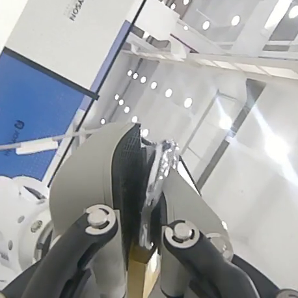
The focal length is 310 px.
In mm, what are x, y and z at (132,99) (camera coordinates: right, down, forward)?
(-467, -1387, 8840)

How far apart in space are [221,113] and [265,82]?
47.78 inches

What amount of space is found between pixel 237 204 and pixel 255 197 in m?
0.405

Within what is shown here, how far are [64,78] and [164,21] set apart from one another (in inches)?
188.21

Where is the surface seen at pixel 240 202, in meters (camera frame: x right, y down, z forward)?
(1.715, 1.005, 5.809)

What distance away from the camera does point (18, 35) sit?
9.149 ft

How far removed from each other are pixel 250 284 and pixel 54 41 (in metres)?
3.081

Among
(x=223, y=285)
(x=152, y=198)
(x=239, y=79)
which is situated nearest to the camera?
(x=223, y=285)

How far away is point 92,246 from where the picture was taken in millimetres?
86

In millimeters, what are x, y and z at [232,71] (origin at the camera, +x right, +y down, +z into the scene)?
(1907, -1772, 7121)

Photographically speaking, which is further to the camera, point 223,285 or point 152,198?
point 152,198

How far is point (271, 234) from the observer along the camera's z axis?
16.603 ft

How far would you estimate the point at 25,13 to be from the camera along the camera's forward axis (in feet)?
8.960

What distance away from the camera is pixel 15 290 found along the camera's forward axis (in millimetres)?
78

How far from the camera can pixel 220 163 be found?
6.620 meters

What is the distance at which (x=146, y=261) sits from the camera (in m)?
0.115

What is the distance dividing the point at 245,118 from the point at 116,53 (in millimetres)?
4208

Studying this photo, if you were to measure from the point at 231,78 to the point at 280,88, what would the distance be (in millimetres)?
1417

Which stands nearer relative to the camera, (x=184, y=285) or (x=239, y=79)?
(x=184, y=285)

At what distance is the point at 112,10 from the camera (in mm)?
2811

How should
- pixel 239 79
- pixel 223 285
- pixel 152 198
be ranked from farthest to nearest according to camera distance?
pixel 239 79 → pixel 152 198 → pixel 223 285

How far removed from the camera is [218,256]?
86mm
